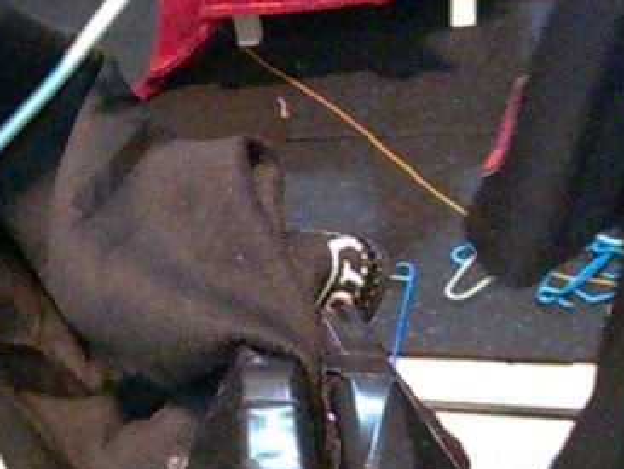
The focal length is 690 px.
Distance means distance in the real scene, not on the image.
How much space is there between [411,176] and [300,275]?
1031 mm

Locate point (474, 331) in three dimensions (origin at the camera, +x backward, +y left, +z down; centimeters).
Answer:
(-93.6, -21.4, 13.0)

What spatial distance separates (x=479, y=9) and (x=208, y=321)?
1.412 meters

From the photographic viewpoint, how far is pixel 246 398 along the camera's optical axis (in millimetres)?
80

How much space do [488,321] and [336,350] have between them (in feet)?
2.904

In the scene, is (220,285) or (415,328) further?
(415,328)

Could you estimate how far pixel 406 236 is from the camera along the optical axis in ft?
3.425

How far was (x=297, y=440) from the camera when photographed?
0.074m

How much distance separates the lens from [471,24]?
1.366 m

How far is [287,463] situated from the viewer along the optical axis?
7.1cm

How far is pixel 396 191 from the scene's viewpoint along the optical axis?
110.2 cm

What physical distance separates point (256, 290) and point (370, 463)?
0.038 m

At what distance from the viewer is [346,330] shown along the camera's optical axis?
0.322 feet

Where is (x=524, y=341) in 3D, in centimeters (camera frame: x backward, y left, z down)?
(-92.4, -27.4, 14.1)

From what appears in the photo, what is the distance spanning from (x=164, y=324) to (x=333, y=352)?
3.5 cm

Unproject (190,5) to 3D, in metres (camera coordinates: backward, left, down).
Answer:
(-1.174, 0.212, -0.394)

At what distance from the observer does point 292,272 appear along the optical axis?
0.105 m

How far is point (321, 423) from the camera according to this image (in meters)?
0.082

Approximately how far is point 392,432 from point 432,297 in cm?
91.2
